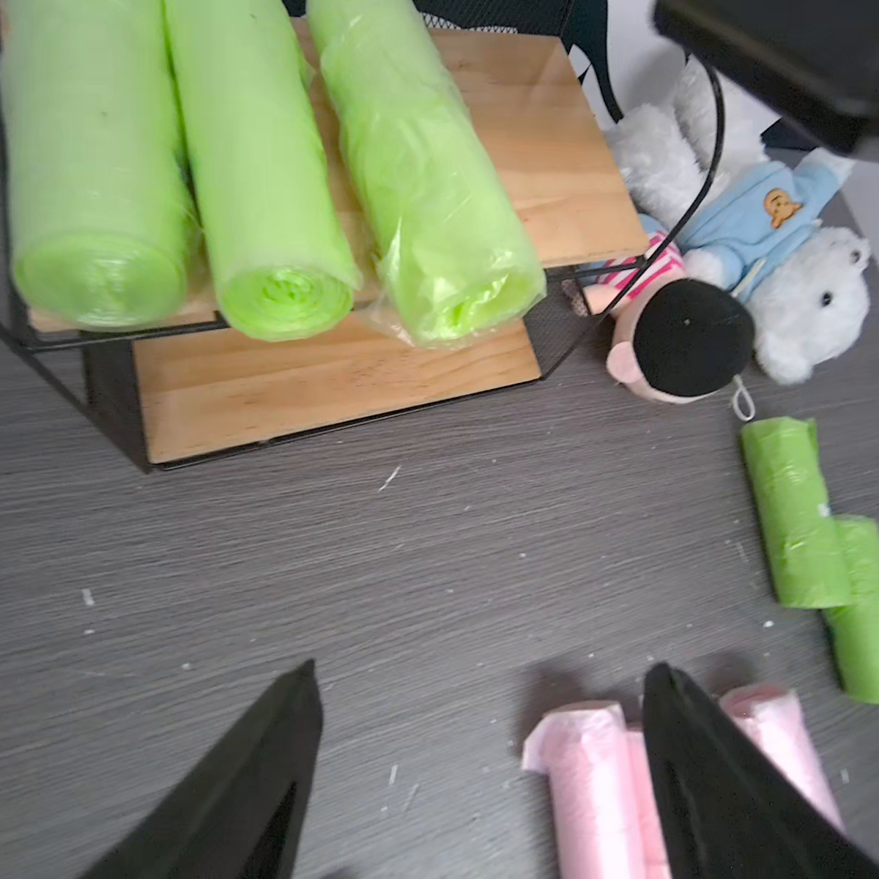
If the arm slides the green roll near (456, 258) to the right in the image, does that move it away from or toward the lime-green roll near (286, 272)?

Away from.

To keep a tool well away from the pink roll near (764, 709), on which side of the green roll near (456, 258) should it wait, left or right in the image?

Left.

To crop away whatever lies beyond the pink roll near (764, 709), on the side opposite the lime-green roll near (286, 272), which edge of the image would you trim, right or left?

Right.

In a re-render with exponential distance fog, which would show stronger contrast, the pink roll near (764, 709) or the green roll near (456, 258)?

The green roll.

